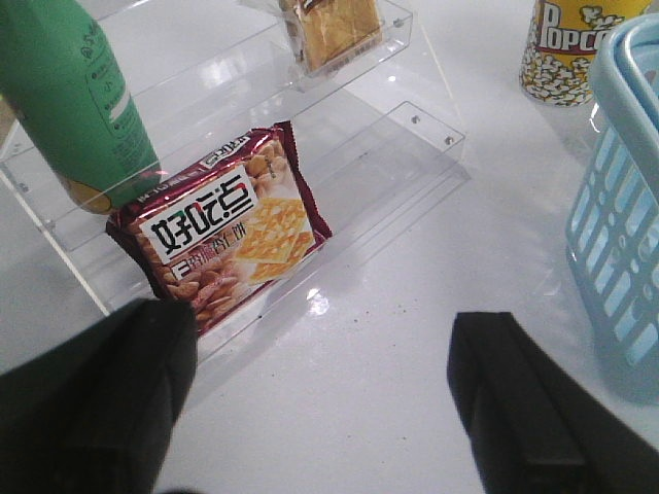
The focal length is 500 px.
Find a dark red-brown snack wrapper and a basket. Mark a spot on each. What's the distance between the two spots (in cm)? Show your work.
Dark red-brown snack wrapper: pixel (224, 228), depth ≈ 35.8 cm
Basket: pixel (612, 231), depth ≈ 35.0 cm
Difference across the image ≈ 26.8 cm
Depth difference = 35.8 − 35.0 = 0.8 cm
Total distance = √(difference across the image² + depth difference²) = √(26.8² + 0.8²) = 26.8 cm
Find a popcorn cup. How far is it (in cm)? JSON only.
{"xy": [568, 30], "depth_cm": 48.4}
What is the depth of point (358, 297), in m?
0.42
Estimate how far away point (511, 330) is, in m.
0.10
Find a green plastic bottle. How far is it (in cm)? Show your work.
Pixel: (63, 84)
Edges: (20, 121), (122, 76)
Size in the image = √((122 − 20)² + (121 − 76)²) = 111 px
True size ≈ 6.3 cm
Distance = focal length × true size ÷ size in the image = 500 × 6.3 ÷ 111 = 28.4 cm
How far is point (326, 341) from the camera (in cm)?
40.0
